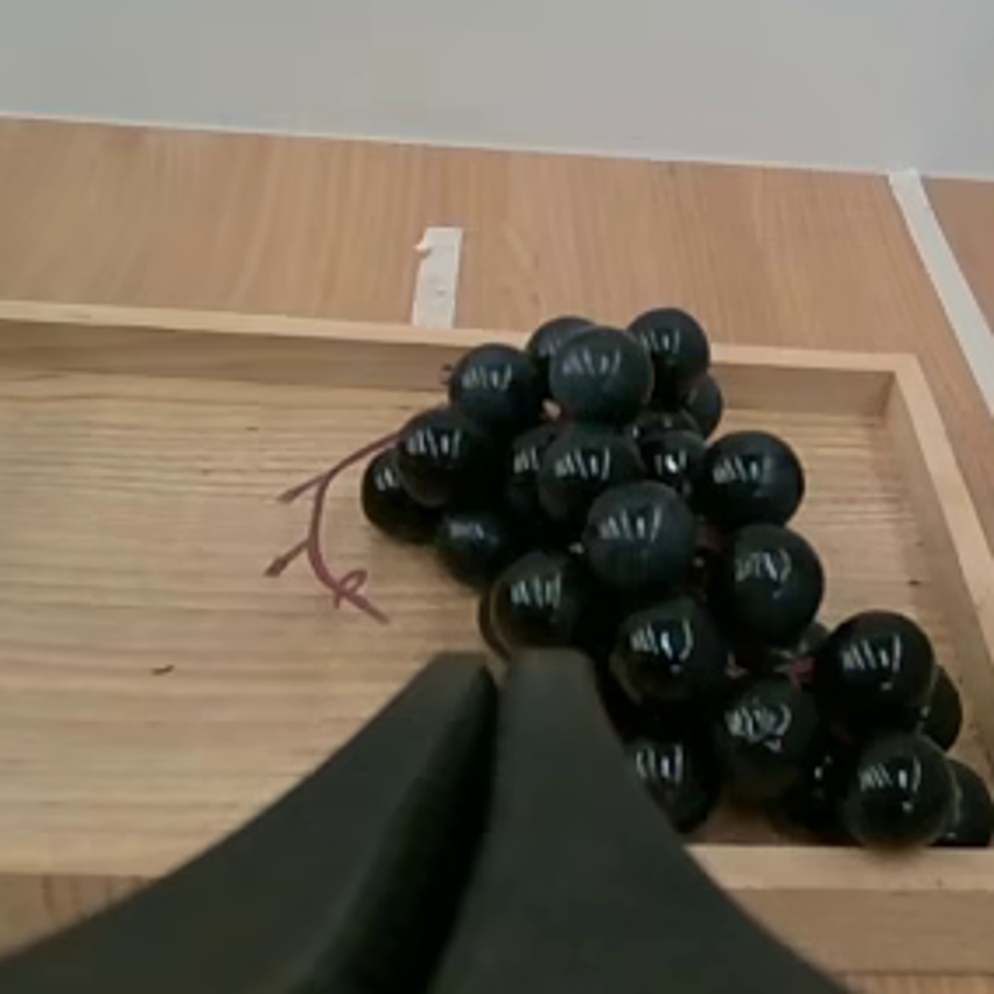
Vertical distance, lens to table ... 22.3 cm
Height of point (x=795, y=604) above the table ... 5.1 cm
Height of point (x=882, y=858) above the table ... 2.4 cm
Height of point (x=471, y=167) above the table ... 0.0 cm
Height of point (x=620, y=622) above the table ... 4.4 cm
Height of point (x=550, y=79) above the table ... 2.7 cm
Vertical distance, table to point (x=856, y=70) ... 3.9 cm
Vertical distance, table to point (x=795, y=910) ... 1.7 cm
